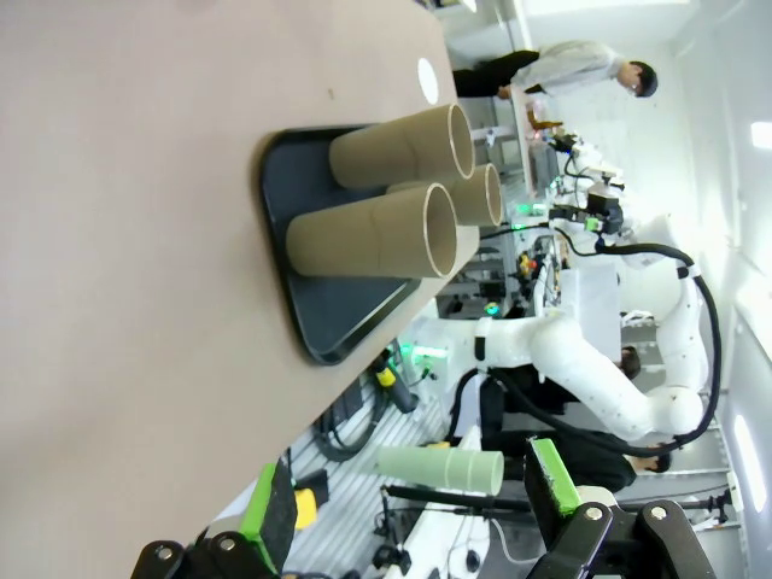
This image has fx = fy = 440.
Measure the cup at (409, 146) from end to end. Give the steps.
Actual span ≈ 16.8 cm
Endpoints: (330, 154), (470, 140)
Span in the image = √((470 − 330)² + (154 − 140)²) = 141 px
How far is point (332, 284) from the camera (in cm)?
50.9
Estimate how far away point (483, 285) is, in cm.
256.4
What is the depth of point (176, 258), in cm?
32.0
